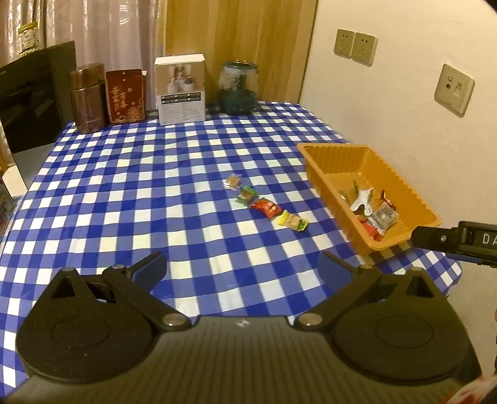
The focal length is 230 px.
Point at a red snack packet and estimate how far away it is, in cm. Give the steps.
Position in the image: (264, 205)
Edge pixels: (256, 201), (278, 214)
Apparent size = √((278 - 256)² + (214 - 201)²) = 26 px
Physical size ≈ 4.3 cm
Distance = focal length × physical size / apparent size = 230 × 4.3 / 26 = 38.0 cm
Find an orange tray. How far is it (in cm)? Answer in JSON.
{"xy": [334, 166], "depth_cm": 49.7}
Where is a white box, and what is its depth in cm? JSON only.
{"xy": [180, 76], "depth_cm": 54.2}
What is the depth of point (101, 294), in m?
0.077
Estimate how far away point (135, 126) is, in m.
0.607
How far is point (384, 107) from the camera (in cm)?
49.2
